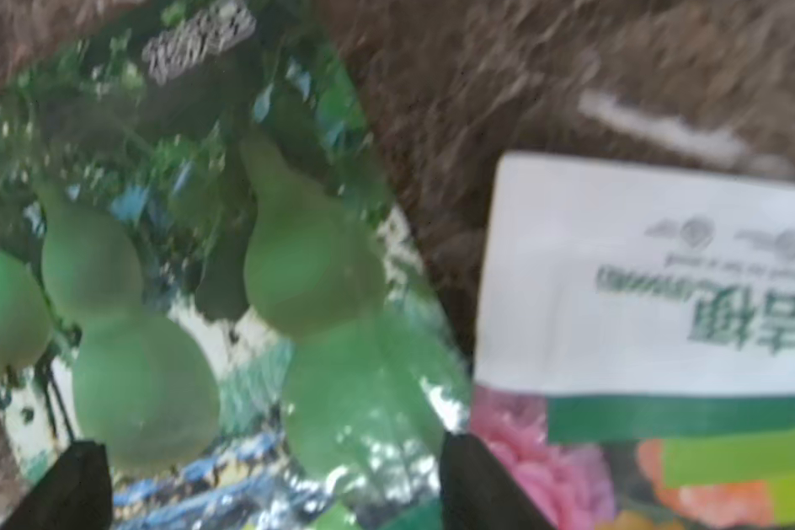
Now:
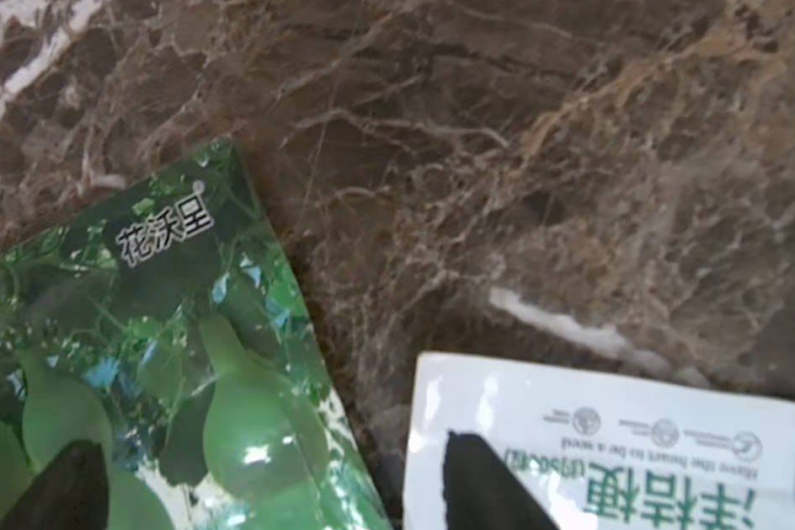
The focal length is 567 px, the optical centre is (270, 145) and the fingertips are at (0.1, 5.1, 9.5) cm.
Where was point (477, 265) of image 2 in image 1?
[566, 67]
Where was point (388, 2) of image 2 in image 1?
out of view
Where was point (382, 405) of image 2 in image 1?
[450, 231]
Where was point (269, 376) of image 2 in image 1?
[319, 201]
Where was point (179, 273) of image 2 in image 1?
[216, 87]
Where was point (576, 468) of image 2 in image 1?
[682, 288]
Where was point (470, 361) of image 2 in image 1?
[561, 166]
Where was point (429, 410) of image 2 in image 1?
[508, 228]
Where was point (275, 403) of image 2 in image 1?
[326, 231]
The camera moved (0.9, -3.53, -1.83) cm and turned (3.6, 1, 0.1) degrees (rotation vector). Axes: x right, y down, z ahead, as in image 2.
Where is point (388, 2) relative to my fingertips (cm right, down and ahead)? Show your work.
Match in image 1: out of view, so can't triangulate
Depth ≈ 14.5 cm
Right of the camera ≈ 3.0 cm
Down from the camera ≈ -3.4 cm
From the fingertips = (right, down, depth) - fingertips = (3.0, -3.4, 14.5) - (0.1, 5.1, 9.5) = (2.9, -8.5, 5.0) cm
Between the fingers? no
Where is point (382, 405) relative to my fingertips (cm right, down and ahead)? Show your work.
Match in image 1: (450, 231)
Lens distortion: small, but non-square pixels can throw off triangulation
Depth ≈ 14.3 cm
Right of the camera ≈ 2.8 cm
Down from the camera ≈ 6.1 cm
From the fingertips = (right, down, depth) - fingertips = (2.8, 6.1, 14.3) - (0.1, 5.1, 9.5) = (2.7, 1.0, 4.8) cm
Between the fingers? no
